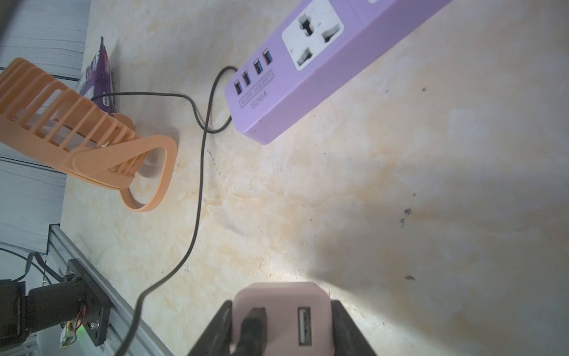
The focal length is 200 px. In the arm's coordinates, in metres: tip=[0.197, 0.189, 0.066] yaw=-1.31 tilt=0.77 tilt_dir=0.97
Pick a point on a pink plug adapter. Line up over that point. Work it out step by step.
Pink plug adapter: pixel (276, 295)
Spot straight below the gripper: (283, 299)
Offset right in the image ≈ 0.008 m (as if seen from straight overhead; perspective puts the point's pixel left of the landing spot)
Offset up in the image ≈ 0.009 m
Image right, in the arm's axes = (cos(yaw), sin(yaw)) = (cos(-1.31), sin(-1.31)) = (0.258, -0.966)
Image up, in the arm's axes = (-sin(yaw), cos(yaw)) = (0.966, 0.258)
Move = offset right × image right + offset up × image up = 0.008 × (0.258, -0.966) + 0.009 × (0.966, 0.258) = (0.011, -0.005) m
Goal = tip + move = (0.197, 0.189) + (0.011, -0.005) = (0.208, 0.184) m
Distance to move = √(0.011² + (-0.005)²) = 0.012 m
Already lined up (within 0.02 m)? 0.012 < 0.02, so yes
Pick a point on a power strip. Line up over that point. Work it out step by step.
Power strip: pixel (307, 80)
Spot straight below the gripper: (283, 299)
Offset right in the image ≈ 0.004 m
Offset up in the image ≈ 0.114 m
Image right, in the arm's axes = (cos(yaw), sin(yaw)) = (cos(-1.31), sin(-1.31)) = (0.258, -0.966)
Image up, in the arm's axes = (-sin(yaw), cos(yaw)) = (0.966, 0.258)
Move = offset right × image right + offset up × image up = 0.004 × (0.258, -0.966) + 0.114 × (0.966, 0.258) = (0.111, 0.026) m
Goal = tip + move = (0.197, 0.189) + (0.111, 0.026) = (0.308, 0.215) m
Distance to move = √(0.111² + 0.026²) = 0.114 m
Already lined up (within 0.02 m)? 0.114 ≥ 0.02, so no
